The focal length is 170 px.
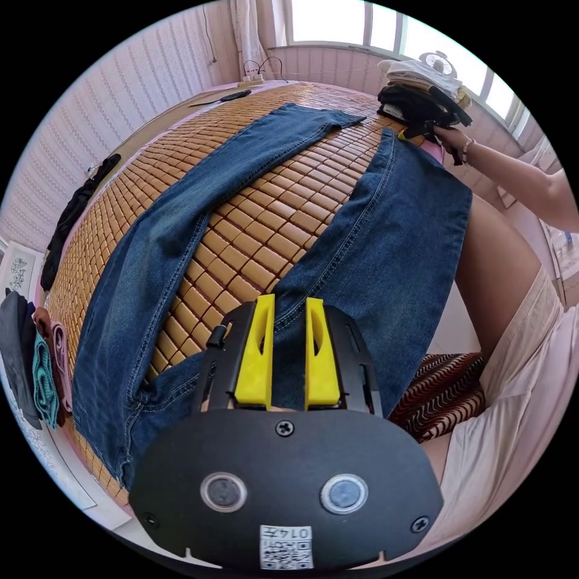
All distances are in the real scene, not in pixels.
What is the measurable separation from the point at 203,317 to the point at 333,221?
0.652 feet

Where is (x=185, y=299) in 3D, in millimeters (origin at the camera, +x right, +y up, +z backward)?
(-136, -5, -193)

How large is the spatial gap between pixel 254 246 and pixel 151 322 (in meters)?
0.166

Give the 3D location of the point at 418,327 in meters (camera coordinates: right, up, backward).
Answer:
(0.150, -0.038, -0.166)

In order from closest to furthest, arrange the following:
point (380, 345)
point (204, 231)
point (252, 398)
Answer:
point (252, 398) → point (380, 345) → point (204, 231)

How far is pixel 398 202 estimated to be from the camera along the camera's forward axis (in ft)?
0.702

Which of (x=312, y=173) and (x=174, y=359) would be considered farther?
(x=312, y=173)

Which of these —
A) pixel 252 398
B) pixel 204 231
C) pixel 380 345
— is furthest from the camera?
pixel 204 231

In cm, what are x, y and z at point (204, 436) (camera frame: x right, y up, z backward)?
(-2.9, -4.7, -4.0)

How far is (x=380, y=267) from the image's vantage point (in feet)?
0.613

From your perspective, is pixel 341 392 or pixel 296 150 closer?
pixel 341 392

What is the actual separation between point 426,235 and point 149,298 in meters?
0.408

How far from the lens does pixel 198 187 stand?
24.4 centimetres

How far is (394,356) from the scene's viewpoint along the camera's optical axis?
156mm

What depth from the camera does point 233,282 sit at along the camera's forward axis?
0.197 metres

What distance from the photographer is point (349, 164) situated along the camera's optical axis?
0.251 m

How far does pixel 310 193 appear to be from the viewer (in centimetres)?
23.1

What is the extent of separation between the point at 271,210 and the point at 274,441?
0.250 metres

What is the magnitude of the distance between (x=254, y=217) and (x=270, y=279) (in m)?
0.100

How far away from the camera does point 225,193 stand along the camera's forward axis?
220mm

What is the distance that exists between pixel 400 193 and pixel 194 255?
33.6 centimetres

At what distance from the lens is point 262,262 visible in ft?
0.663
